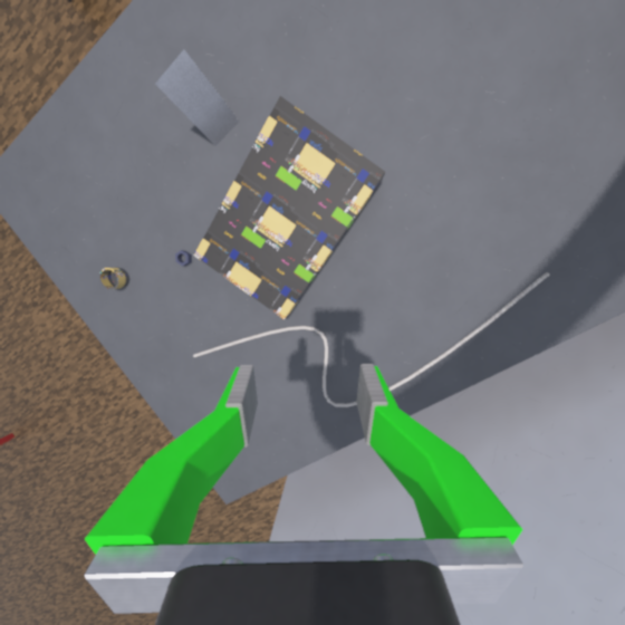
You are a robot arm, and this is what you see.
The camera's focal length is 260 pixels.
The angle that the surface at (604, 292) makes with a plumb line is 90 degrees.
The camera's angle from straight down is 14 degrees.
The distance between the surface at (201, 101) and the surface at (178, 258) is 193 mm.
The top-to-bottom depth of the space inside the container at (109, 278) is 17 mm.
